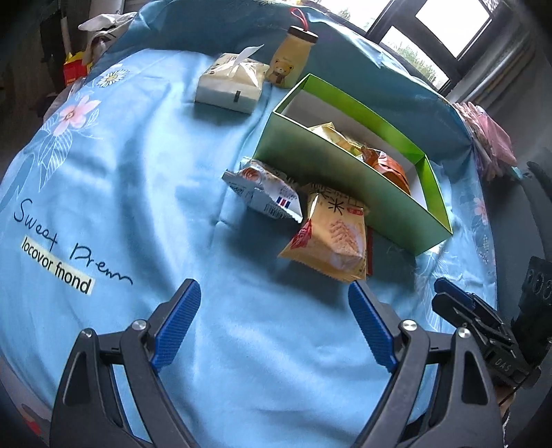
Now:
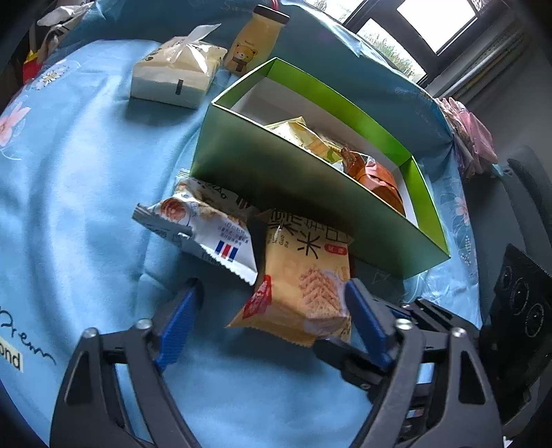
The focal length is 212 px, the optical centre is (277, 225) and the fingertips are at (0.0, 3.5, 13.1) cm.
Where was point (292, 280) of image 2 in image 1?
[324, 226]
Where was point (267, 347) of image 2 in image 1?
[305, 280]
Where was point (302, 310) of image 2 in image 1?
[331, 245]
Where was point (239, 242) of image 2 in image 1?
[291, 198]
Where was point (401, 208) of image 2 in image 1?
[406, 189]
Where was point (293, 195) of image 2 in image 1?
[326, 175]
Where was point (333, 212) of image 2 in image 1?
[354, 188]
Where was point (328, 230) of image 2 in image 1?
[350, 199]
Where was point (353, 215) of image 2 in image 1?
[368, 191]
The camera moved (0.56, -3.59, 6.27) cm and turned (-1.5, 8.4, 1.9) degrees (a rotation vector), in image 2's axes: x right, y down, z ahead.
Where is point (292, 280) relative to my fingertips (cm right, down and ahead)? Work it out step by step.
Match in image 1: (324, 226)
Lens distortion: small
With the camera's turn undone = (324, 226) rotated by (1.5, -8.4, -1.9) degrees = (292, 219)
Parallax in y = 219 - 280 = -61 px
Pixels from centre = 219 - 225 = -6 px
Depth = (focal length * move down - pixels from centre * move ahead) / parallax = (212 * (-3.59) - (-6) * 6.27) / (-61) = (-761.08 - (-37.62)) / (-61) = -723.46 / (-61) = 11.9 cm
Right of the camera = (x - centre x) * depth / focal length = (292 - 277) * 11.9 / 212 = 0.8 cm
Down from the camera = (y - centre y) * depth / focal length = (280 - 225) * 11.9 / 212 = 3.1 cm
Offset = (right, down, depth) - fingertips = (0.8, 3.1, 11.9) - (0.0, 3.5, 13.1) = (0.8, -0.4, -1.2) cm
Would the fingertips close on that exact spot? yes
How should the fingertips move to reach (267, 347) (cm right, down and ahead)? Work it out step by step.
Match in image 1: (305, 280)
Lens distortion: too large to triangulate
Estimated depth: about 12.2 cm
Right of the camera: about -0.6 cm
Down from the camera: about 8.0 cm
Offset = (right, down, depth) - fingertips = (-0.6, 8.0, 12.2) - (0.0, 3.5, 13.1) = (-0.6, 4.5, -0.9) cm
Would the fingertips close on that exact spot? no
